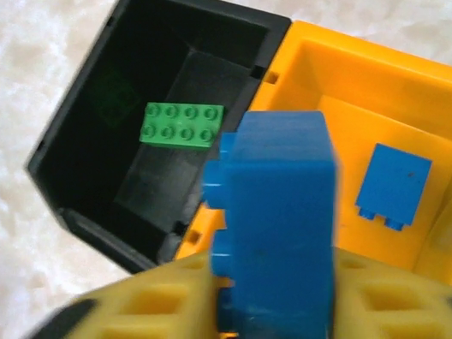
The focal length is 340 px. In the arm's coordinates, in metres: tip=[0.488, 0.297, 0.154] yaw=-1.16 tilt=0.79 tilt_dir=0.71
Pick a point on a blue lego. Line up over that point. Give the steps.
Blue lego: pixel (276, 211)
Spot straight below the gripper: (273, 264)
Gap right in the image ≈ 0.011 m
Gap up in the image ≈ 0.012 m
Image right, in the arm's axes = (cos(yaw), sin(yaw)) = (cos(-1.16), sin(-1.16)) = (0.399, -0.917)
Image up, in the arm's axes = (-sin(yaw), cos(yaw)) = (0.917, 0.399)
Move = gap right · image right + gap up · image up = 0.011 · (0.399, -0.917) + 0.012 · (0.917, 0.399) = (0.015, -0.005) m
Target = tip + move = (0.488, 0.297) + (0.015, -0.005) = (0.503, 0.292) m
Distance to move = √(0.015² + (-0.005)²) = 0.016 m
Already lined up (within 0.02 m)? 0.016 < 0.02, so yes
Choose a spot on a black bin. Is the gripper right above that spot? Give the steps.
Black bin: pixel (84, 125)
Spot straight below the gripper: (273, 264)
Gap right in the image ≈ -0.151 m
Gap up in the image ≈ 0.079 m
Image right, in the arm's axes = (cos(yaw), sin(yaw)) = (cos(-1.16), sin(-1.16)) = (0.399, -0.917)
Image up, in the arm's axes = (-sin(yaw), cos(yaw)) = (0.917, 0.399)
Move = gap right · image right + gap up · image up = -0.151 · (0.399, -0.917) + 0.079 · (0.917, 0.399) = (0.012, 0.170) m
Target = tip + move = (0.488, 0.297) + (0.012, 0.170) = (0.500, 0.467) m
Distance to move = √(0.012² + 0.170²) = 0.170 m
Lined up (within 0.02 m)? 0.170 ≥ 0.02, so no
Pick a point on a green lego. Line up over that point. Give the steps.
Green lego: pixel (181, 125)
Spot straight below the gripper: (273, 264)
Gap right in the image ≈ -0.103 m
Gap up in the image ≈ 0.087 m
Image right, in the arm's axes = (cos(yaw), sin(yaw)) = (cos(-1.16), sin(-1.16)) = (0.399, -0.917)
Image up, in the arm's axes = (-sin(yaw), cos(yaw)) = (0.917, 0.399)
Move = gap right · image right + gap up · image up = -0.103 · (0.399, -0.917) + 0.087 · (0.917, 0.399) = (0.039, 0.129) m
Target = tip + move = (0.488, 0.297) + (0.039, 0.129) = (0.527, 0.426) m
Distance to move = √(0.039² + 0.129²) = 0.135 m
Already lined up (within 0.02 m)? 0.135 ≥ 0.02, so no
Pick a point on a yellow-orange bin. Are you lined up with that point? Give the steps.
Yellow-orange bin: pixel (340, 66)
Spot straight below the gripper: (273, 264)
Gap right in the image ≈ 0.016 m
Gap up in the image ≈ 0.098 m
Image right, in the arm's axes = (cos(yaw), sin(yaw)) = (cos(-1.16), sin(-1.16)) = (0.399, -0.917)
Image up, in the arm's axes = (-sin(yaw), cos(yaw)) = (0.917, 0.399)
Move = gap right · image right + gap up · image up = 0.016 · (0.399, -0.917) + 0.098 · (0.917, 0.399) = (0.096, 0.024) m
Target = tip + move = (0.488, 0.297) + (0.096, 0.024) = (0.584, 0.321) m
Distance to move = √(0.096² + 0.024²) = 0.099 m
Lined up (within 0.02 m)? 0.099 ≥ 0.02, so no
